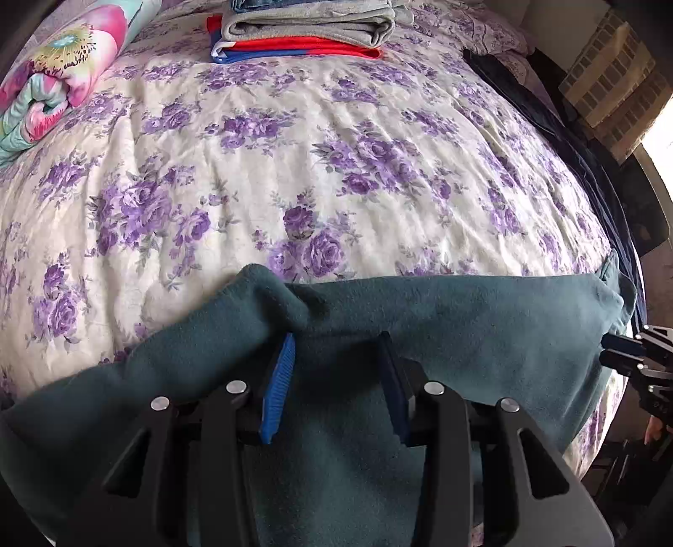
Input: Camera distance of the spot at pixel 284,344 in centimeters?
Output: 10.1 cm
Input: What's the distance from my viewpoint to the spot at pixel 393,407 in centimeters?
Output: 8.0 cm
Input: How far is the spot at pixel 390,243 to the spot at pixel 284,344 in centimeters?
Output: 8.0 cm
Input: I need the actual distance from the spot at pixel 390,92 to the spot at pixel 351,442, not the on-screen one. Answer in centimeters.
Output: 27.8 cm
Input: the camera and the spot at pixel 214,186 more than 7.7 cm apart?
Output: yep
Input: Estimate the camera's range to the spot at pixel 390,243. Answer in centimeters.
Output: 14.2 cm
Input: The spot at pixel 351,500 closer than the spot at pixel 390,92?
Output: yep
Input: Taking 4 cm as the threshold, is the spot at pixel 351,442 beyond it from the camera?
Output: yep
